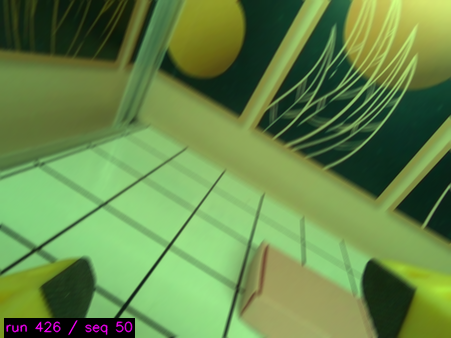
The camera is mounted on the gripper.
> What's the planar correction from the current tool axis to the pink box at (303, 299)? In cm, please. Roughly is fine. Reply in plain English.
Slide 9 cm to the right and 20 cm down.
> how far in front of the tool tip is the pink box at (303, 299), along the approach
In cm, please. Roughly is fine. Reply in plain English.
I'd say 15 cm.
